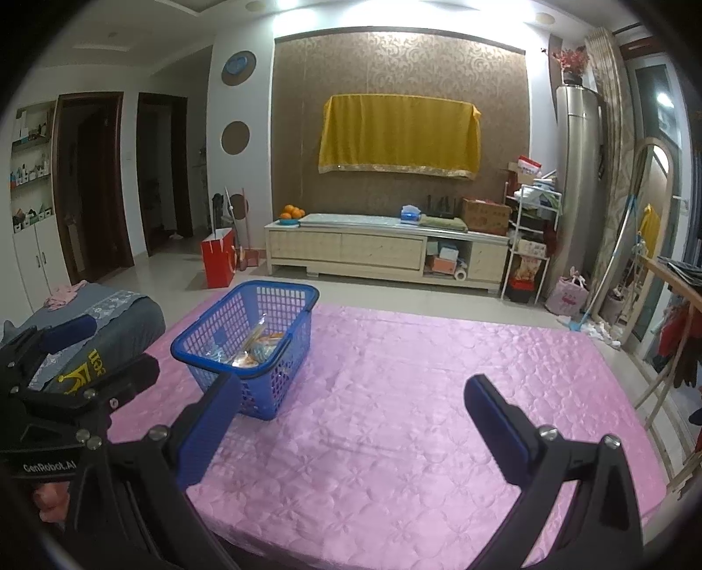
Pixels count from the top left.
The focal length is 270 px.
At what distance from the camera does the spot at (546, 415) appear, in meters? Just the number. 0.35
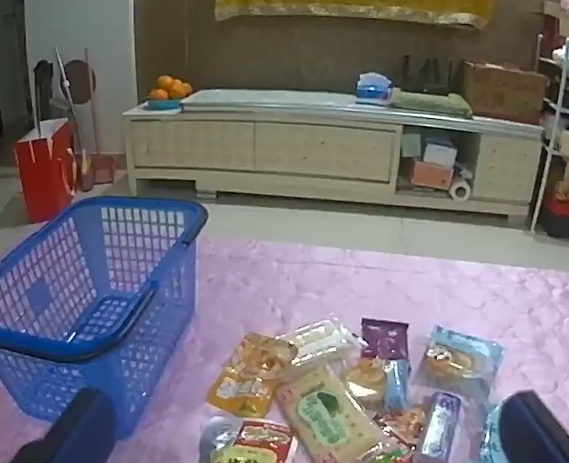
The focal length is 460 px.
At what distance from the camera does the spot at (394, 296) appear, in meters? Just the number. 0.56
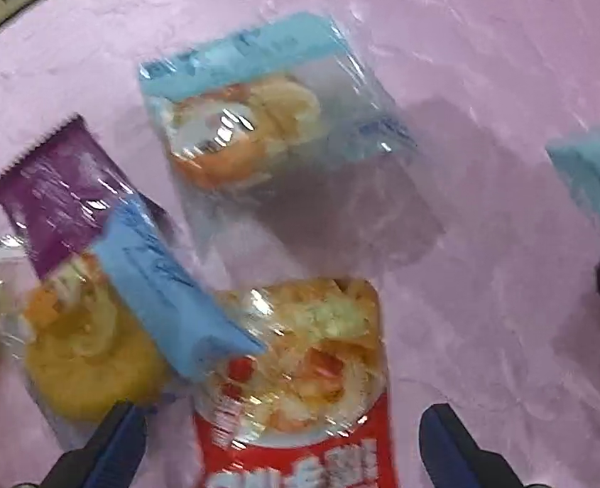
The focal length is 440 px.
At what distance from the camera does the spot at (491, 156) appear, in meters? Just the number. 0.15
